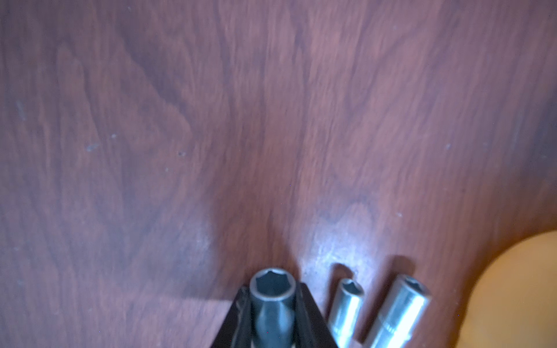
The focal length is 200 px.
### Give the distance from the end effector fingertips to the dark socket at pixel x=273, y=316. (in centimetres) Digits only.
1.8

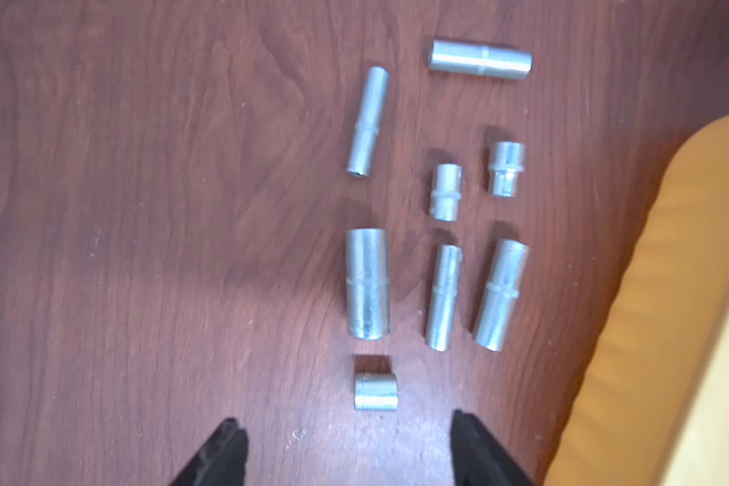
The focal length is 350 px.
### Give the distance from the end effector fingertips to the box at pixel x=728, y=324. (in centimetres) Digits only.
12.3

